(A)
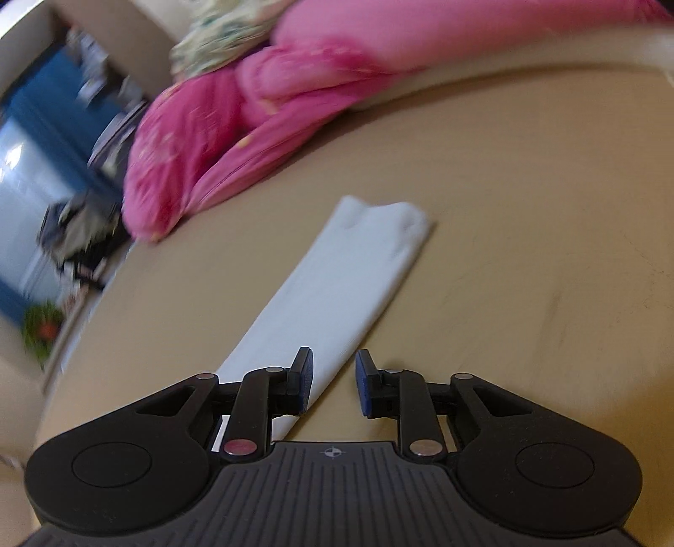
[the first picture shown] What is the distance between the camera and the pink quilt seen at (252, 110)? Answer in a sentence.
The distance from the camera to the pink quilt seen at (252, 110) is 54.9 centimeters.
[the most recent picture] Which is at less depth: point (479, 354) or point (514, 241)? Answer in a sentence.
Looking at point (479, 354) and point (514, 241), what sits nearer the lens is point (479, 354).
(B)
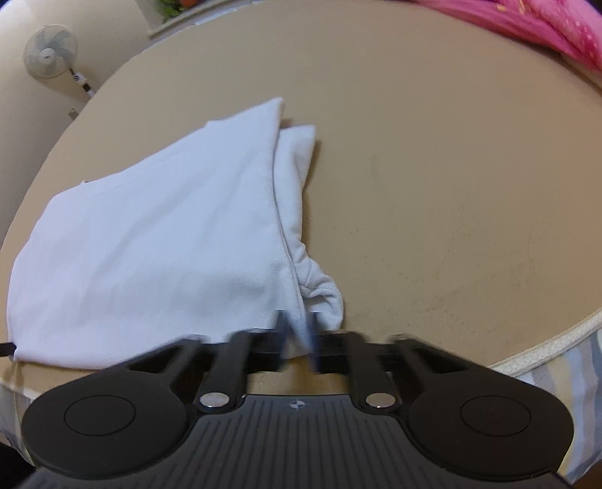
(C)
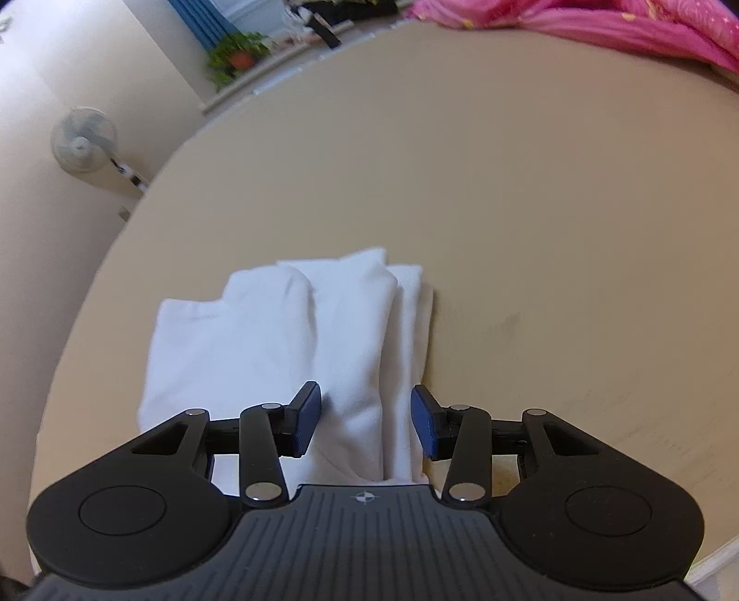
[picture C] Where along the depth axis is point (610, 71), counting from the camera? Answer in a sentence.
The z-distance from the camera to point (610, 71) is 31.8 centimeters.
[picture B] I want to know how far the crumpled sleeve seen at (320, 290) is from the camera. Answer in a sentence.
The crumpled sleeve seen at (320, 290) lies at roughly 16.1 centimeters from the camera.
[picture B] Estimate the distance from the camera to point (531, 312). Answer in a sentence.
By my estimate, point (531, 312) is 14.7 centimeters from the camera.
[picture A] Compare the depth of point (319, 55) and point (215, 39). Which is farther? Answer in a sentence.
When point (319, 55) and point (215, 39) are compared by camera distance, the farther is point (215, 39).
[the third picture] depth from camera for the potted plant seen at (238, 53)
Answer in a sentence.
The scene depth at the potted plant seen at (238, 53) is 151.1 centimeters.
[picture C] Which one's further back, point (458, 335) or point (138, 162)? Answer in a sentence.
Ranking point (458, 335) and point (138, 162) by depth, the farther comes out as point (138, 162).
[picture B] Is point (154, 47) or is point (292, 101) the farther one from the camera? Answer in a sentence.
Comparing point (292, 101) and point (154, 47), the more distant object is point (154, 47).
